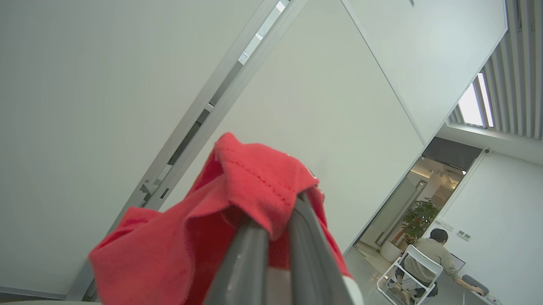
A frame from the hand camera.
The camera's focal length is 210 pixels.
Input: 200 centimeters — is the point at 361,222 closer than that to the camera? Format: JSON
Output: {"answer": true}
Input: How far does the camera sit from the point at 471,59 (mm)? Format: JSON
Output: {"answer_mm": 988}
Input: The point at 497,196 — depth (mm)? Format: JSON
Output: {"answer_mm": 2340}
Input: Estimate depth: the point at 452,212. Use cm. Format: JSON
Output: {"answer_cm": 260.4}
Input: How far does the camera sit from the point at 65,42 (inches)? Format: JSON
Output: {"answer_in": 15.0}
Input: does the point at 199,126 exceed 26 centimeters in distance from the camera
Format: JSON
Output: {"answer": true}
